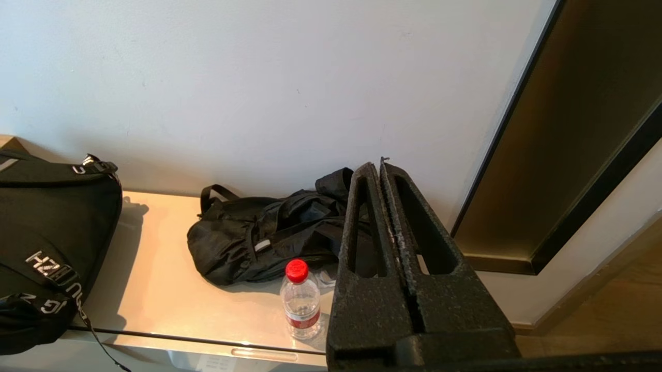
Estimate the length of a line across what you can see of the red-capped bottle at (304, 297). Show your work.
Physical size ~ 5.8 cm
Endpoints: (283, 302), (319, 295)
Size in the image = sqrt((319 - 283)**2 + (302 - 295)**2) = 37 px
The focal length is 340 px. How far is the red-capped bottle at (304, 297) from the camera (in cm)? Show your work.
Depth = focal length * physical size / size in the image = 340 * 5.8 / 37 = 53.3 cm
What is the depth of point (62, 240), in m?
0.58
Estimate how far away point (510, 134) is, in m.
0.65
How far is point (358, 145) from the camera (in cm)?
71.3
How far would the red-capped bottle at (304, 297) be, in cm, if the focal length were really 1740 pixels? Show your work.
Depth = focal length * physical size / size in the image = 1740 * 5.8 / 37 = 272.8 cm
